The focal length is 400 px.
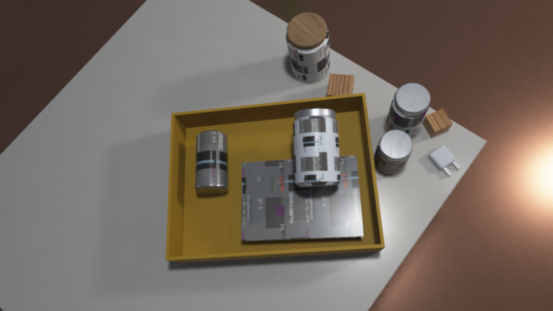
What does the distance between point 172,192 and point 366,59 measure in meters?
1.184

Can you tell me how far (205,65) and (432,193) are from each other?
1.899 ft

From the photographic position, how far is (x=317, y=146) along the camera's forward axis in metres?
0.713

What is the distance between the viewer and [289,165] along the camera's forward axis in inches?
31.86

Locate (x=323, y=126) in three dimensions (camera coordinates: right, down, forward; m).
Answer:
(0.083, -0.051, 0.718)

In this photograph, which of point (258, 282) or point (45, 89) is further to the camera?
point (45, 89)

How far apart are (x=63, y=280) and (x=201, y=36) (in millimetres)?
627

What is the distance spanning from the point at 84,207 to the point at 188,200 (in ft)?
0.783

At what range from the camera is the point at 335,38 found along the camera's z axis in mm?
1755

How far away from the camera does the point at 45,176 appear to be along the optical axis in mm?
923

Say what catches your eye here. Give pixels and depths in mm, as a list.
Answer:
- block [340, 84]: 833 mm
- book [300, 206]: 780 mm
- cube [437, 123]: 792 mm
- jar [408, 108]: 710 mm

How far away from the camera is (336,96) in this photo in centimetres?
80.0

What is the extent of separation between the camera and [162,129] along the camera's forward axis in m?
0.917

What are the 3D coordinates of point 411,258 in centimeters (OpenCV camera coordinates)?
(48.2, 36.7, 143.4)

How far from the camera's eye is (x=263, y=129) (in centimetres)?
87.9

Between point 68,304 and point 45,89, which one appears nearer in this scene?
point 68,304

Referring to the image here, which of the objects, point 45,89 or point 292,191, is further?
point 45,89

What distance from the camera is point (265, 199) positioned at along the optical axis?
795 mm
